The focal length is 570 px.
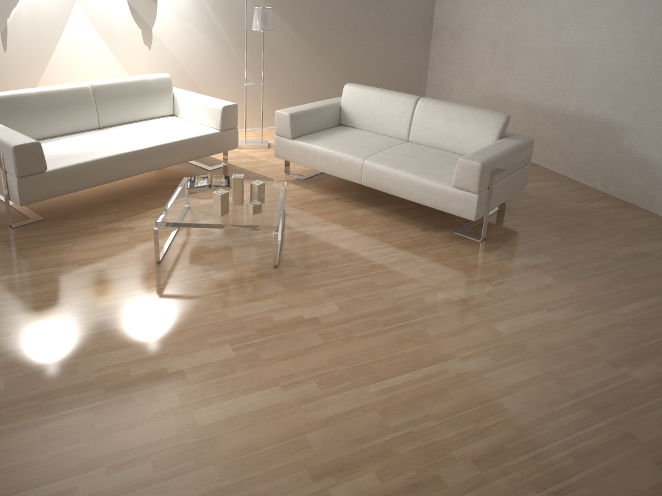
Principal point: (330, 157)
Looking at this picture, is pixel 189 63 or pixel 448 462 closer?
pixel 448 462

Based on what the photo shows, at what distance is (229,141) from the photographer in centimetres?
465

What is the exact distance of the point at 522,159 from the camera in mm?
3992

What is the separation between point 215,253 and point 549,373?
192 cm

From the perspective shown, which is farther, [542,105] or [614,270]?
[542,105]

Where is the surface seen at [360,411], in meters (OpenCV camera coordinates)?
(0.12, 1.00, 2.23)

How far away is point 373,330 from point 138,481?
1229mm

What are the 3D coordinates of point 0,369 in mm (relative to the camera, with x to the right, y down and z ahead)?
(-1376, 883, 2360)

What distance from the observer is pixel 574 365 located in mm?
2568

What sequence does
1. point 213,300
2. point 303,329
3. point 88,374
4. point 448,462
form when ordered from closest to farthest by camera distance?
point 448,462 → point 88,374 → point 303,329 → point 213,300

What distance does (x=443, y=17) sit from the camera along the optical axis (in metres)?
6.44

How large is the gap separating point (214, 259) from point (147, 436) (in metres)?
1.33

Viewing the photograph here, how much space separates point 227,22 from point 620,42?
3501 millimetres

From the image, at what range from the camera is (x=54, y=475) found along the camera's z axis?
6.20 feet

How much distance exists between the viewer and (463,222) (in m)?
4.01

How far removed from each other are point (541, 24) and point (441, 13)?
151 cm

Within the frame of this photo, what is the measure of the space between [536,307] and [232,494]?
1.85m

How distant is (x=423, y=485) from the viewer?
1923 millimetres

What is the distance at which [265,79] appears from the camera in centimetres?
591

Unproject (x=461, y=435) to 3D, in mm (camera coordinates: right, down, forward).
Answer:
(496, 1054, 2143)

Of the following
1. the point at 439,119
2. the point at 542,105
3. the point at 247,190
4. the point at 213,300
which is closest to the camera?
the point at 213,300

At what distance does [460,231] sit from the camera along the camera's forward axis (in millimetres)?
3854

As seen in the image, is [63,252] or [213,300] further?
[63,252]
